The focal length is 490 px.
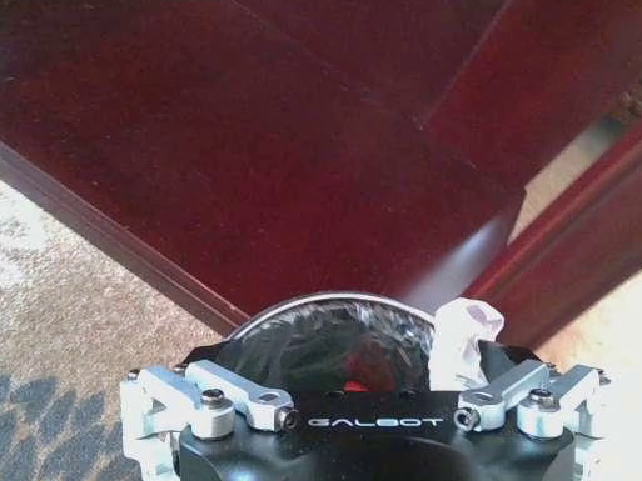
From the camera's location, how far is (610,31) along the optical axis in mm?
529

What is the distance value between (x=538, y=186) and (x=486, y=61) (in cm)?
24.4

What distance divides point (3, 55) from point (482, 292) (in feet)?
1.891

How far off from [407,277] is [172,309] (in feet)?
0.882

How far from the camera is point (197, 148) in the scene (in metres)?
0.577

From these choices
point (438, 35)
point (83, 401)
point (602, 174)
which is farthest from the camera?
point (438, 35)

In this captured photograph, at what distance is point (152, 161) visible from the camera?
54.8 centimetres

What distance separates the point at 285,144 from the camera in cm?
62.4

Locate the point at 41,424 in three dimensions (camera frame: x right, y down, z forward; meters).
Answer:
(-0.253, 0.167, 0.450)

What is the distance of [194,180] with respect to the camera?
21.76 inches

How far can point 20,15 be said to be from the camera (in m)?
0.600

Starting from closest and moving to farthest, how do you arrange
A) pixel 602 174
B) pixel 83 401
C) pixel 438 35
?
pixel 602 174 < pixel 83 401 < pixel 438 35

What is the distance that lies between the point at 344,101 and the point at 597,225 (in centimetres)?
45.6

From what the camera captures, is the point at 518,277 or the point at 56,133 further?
the point at 56,133

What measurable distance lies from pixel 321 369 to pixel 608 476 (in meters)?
0.462

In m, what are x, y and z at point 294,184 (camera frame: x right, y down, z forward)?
(-0.031, -0.068, 0.596)

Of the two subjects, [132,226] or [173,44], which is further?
[173,44]

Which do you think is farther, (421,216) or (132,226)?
(421,216)

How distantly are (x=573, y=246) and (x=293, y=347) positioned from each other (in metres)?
0.203

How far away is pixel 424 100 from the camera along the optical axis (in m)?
0.690

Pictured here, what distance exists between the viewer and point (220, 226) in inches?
20.99

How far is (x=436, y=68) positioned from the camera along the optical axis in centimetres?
65.5

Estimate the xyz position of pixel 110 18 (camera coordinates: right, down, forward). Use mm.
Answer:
(-276, -293, 646)
